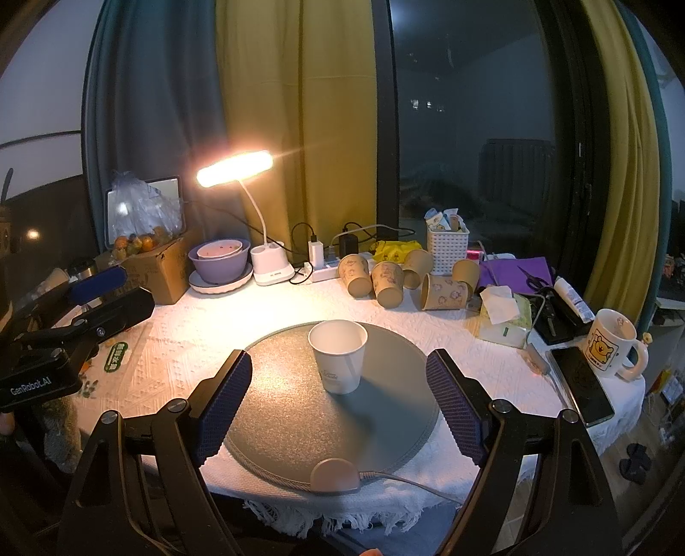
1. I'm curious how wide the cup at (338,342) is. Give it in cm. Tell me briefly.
The width across the cup at (338,342) works out to 5.8 cm.
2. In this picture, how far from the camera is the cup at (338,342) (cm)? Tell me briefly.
From the lens, the cup at (338,342) is about 34.3 cm away.
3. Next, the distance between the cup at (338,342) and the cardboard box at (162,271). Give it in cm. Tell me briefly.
Going straight from the cup at (338,342) to the cardboard box at (162,271) covers 43.3 cm.
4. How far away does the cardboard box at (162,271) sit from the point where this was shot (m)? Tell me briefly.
Looking through the camera, the cardboard box at (162,271) is about 0.493 m away.
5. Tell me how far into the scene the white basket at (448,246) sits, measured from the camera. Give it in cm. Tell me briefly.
From where the picture was taken, the white basket at (448,246) is about 59.5 cm away.
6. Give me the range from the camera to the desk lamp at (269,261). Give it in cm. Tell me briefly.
From where the picture was taken, the desk lamp at (269,261) is about 65.5 cm away.
